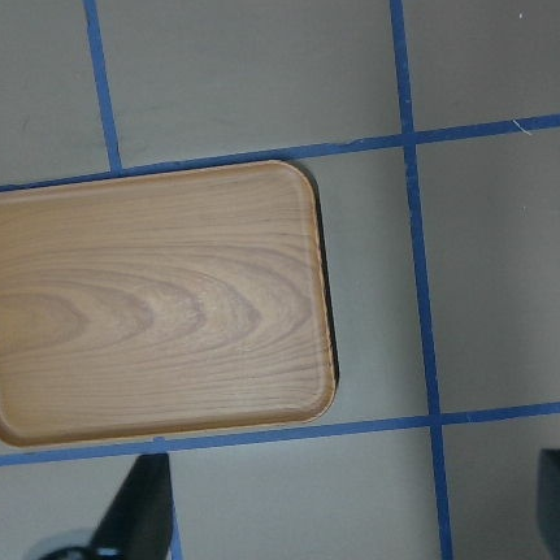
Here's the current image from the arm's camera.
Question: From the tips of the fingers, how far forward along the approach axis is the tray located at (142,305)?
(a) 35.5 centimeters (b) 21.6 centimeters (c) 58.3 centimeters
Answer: a

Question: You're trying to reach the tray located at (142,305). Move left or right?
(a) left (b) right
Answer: a

